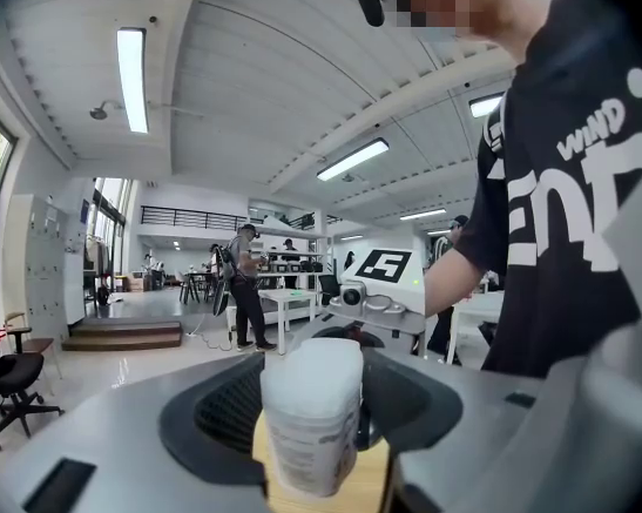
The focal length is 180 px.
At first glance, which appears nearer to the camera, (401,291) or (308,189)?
(401,291)

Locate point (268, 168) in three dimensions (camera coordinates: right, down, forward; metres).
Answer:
(-0.943, -1.617, 2.966)

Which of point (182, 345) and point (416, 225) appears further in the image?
point (416, 225)

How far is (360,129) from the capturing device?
1.87 meters

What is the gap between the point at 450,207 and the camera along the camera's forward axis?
452.7cm

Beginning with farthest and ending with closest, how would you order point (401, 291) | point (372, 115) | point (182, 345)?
point (182, 345) > point (372, 115) > point (401, 291)

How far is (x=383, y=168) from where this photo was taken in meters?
3.00

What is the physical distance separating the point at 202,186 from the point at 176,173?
20.89 inches

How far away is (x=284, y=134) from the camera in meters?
2.14

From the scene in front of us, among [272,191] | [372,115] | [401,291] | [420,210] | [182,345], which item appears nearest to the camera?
[401,291]

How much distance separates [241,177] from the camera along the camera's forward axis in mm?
3178

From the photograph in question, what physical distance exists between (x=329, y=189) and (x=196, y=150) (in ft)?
8.96

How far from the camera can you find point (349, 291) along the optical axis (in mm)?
179

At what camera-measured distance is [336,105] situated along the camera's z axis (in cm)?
167.6

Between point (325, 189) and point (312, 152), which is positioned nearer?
point (312, 152)

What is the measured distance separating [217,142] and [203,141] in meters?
0.21

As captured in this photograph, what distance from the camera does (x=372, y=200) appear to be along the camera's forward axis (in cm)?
419.1

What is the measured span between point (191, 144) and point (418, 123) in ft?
10.36

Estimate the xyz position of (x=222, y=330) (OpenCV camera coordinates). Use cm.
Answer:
(-172.0, 129.5, 268.0)

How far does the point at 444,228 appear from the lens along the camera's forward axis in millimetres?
5215

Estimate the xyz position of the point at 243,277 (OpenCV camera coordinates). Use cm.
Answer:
(-97.8, 26.4, 210.0)

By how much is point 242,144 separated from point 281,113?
847mm

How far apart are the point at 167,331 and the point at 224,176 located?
2.94 m
